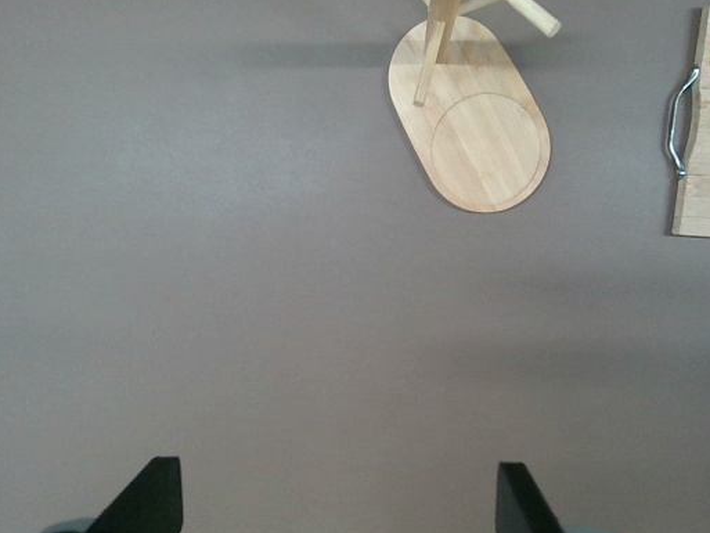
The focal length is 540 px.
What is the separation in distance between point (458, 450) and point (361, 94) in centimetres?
42.6

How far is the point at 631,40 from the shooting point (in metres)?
0.57

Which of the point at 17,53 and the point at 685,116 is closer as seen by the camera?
the point at 685,116

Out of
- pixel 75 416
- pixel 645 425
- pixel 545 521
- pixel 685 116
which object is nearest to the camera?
pixel 545 521

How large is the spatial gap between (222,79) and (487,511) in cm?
59.2

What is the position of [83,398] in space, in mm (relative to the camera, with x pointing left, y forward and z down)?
(331, 658, 161)

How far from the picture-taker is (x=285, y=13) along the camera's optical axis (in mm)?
595

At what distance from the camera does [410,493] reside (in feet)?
2.10

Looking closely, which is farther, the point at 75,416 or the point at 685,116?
the point at 75,416

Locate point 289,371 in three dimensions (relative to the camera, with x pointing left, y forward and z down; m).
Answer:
(0.077, 0.635, 0.125)

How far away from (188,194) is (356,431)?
0.34 m

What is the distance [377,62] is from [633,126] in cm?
28.8

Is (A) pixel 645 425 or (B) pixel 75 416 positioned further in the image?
(B) pixel 75 416

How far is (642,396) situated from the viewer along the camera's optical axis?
0.60 metres

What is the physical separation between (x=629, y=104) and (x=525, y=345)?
0.943ft

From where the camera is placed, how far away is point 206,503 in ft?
2.17

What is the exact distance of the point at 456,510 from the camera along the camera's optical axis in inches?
25.05

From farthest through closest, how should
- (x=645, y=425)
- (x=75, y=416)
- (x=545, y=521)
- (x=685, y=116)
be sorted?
(x=75, y=416) → (x=645, y=425) → (x=685, y=116) → (x=545, y=521)

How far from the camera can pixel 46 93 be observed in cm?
62.4

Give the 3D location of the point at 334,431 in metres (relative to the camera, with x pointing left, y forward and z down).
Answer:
(0.025, 0.638, 0.198)

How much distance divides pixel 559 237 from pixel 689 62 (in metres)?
0.23

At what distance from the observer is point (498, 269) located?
604mm

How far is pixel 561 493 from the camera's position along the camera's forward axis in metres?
0.62
